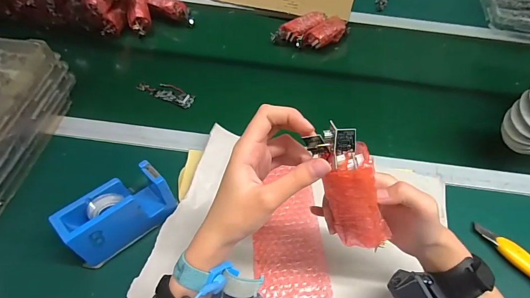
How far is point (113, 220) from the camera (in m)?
0.386
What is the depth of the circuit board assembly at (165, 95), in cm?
59.1
